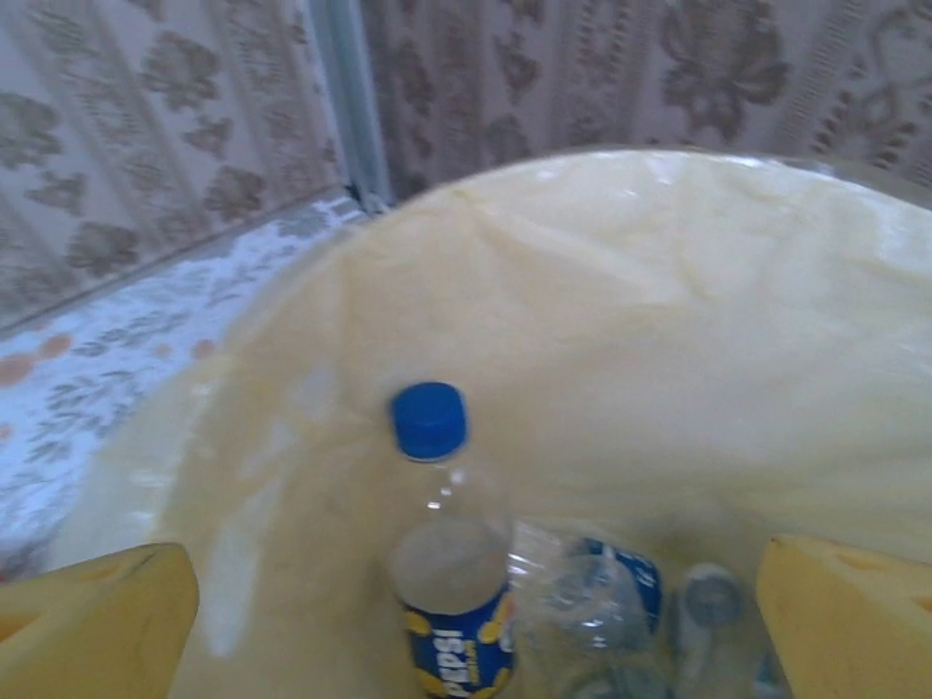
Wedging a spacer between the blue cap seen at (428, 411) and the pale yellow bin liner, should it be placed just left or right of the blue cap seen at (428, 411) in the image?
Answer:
right
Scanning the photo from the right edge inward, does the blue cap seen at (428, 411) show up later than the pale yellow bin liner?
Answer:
yes
